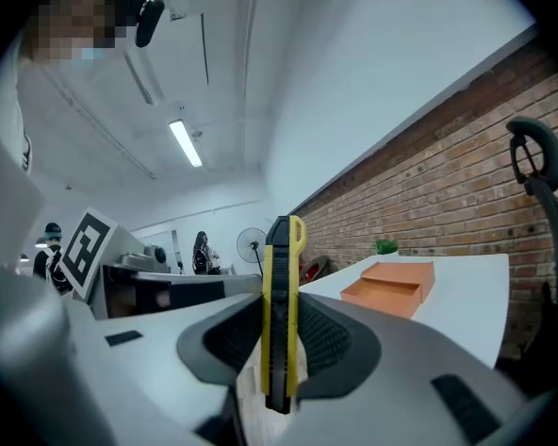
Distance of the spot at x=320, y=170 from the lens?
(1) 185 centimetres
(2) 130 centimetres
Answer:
(2)
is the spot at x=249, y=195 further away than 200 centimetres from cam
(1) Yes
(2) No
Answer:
(1)
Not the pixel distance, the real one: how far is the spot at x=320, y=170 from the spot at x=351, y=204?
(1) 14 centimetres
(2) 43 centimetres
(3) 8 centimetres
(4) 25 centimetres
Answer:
(2)
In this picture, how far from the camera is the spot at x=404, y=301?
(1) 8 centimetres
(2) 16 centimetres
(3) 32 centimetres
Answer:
(3)
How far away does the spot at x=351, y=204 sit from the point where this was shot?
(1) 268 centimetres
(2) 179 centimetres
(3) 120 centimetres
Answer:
(3)
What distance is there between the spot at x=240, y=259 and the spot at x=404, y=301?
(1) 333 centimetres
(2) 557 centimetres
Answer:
(1)
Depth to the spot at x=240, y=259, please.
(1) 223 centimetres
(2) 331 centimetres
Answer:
(2)
